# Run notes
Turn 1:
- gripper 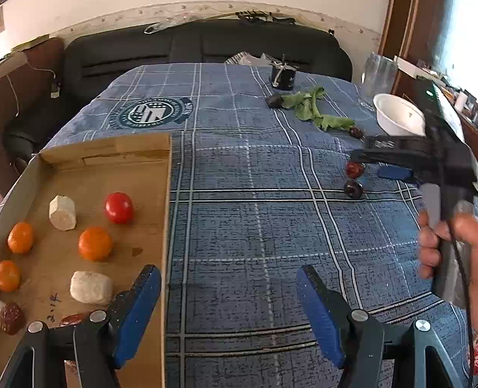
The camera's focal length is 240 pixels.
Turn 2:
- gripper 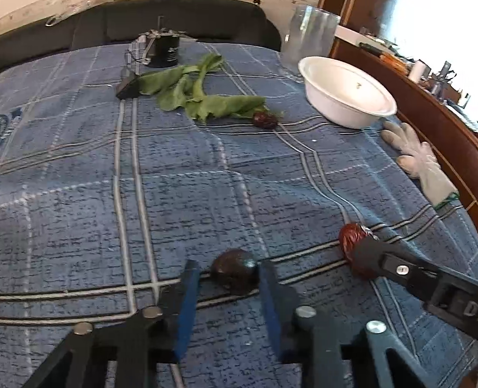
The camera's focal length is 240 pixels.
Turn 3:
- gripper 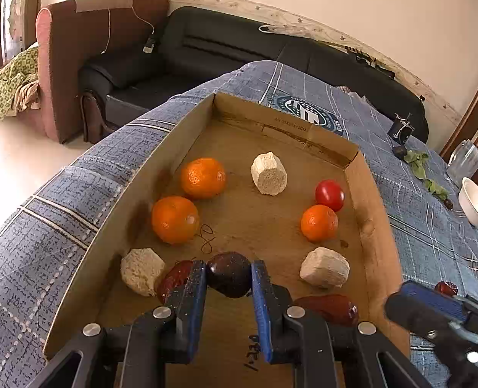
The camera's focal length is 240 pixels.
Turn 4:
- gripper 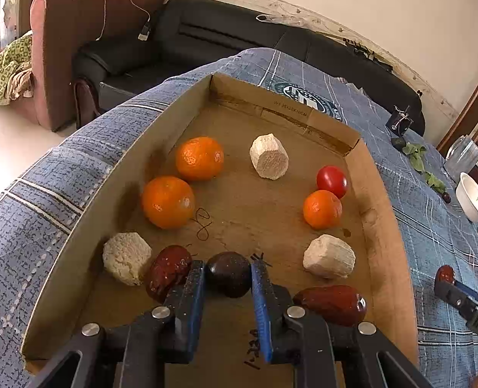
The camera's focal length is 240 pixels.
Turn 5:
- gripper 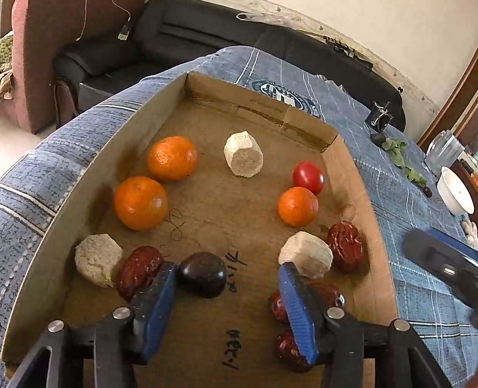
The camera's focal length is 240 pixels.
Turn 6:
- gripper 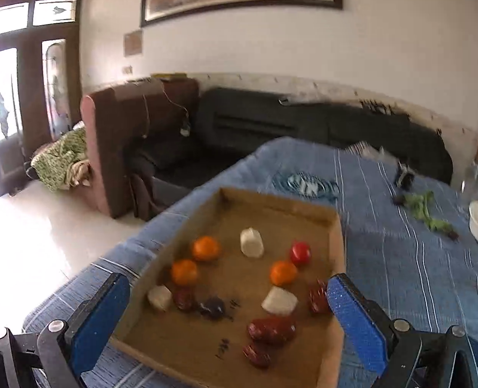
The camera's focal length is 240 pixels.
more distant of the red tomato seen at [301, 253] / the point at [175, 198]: the point at [175, 198]
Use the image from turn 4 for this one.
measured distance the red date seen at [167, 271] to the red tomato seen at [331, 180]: 15.5 cm
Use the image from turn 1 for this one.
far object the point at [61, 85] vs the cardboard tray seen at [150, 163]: the point at [61, 85]
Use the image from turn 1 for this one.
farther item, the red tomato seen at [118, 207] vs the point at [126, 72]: the point at [126, 72]
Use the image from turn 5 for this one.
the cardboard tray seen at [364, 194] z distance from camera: 20.0 cm
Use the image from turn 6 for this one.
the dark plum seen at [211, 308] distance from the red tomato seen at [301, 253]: 13.4 cm
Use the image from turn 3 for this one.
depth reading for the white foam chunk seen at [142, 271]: 11.7 cm
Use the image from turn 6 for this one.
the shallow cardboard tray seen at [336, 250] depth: 29.3 cm
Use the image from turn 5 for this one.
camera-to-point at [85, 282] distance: 9.9 cm
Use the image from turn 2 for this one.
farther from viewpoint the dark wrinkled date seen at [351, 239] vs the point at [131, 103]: the point at [131, 103]
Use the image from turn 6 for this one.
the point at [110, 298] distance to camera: 7.8 cm
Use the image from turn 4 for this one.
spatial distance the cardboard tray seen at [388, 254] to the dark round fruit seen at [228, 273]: 13.8 cm
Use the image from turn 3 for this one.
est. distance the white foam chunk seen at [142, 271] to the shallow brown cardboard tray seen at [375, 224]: 20.5 cm
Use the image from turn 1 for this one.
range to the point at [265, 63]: 89.8 cm
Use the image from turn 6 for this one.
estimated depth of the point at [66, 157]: 148.8 cm
